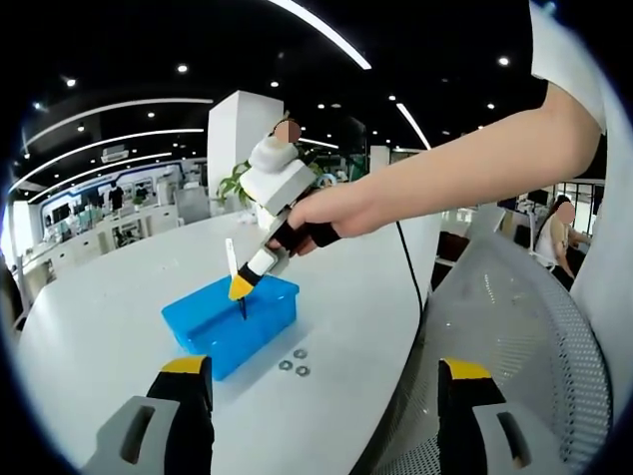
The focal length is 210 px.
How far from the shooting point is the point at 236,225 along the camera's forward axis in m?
0.922

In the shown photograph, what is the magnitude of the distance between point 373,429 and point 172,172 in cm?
588.0

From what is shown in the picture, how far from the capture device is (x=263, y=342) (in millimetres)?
238

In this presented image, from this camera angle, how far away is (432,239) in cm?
67.9

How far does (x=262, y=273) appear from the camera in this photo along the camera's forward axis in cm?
22.6

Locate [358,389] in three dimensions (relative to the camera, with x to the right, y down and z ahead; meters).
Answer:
(0.043, 0.157, 0.174)

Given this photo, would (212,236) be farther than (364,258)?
Yes

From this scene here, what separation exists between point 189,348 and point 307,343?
148 millimetres

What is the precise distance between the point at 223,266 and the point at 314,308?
0.280m

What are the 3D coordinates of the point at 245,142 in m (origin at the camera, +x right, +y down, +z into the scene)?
(-1.026, -1.385, 2.691)

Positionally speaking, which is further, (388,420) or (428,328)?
(428,328)

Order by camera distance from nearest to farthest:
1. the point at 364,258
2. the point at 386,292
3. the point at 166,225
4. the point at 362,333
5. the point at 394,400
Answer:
the point at 394,400 < the point at 362,333 < the point at 386,292 < the point at 364,258 < the point at 166,225

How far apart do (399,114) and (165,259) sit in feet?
13.901

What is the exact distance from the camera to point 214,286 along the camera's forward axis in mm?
290

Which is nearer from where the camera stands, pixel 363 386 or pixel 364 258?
pixel 363 386

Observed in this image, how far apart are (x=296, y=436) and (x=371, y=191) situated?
23.4 cm

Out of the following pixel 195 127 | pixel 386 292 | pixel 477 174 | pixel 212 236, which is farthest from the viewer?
pixel 195 127

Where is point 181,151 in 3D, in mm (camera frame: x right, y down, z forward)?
(-3429, -2274, 4232)

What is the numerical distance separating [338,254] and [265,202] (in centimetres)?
36.2

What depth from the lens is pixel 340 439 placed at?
11.9 centimetres

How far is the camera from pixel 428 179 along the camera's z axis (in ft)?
0.503

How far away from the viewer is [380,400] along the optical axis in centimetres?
15.7

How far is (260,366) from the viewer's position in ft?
0.679
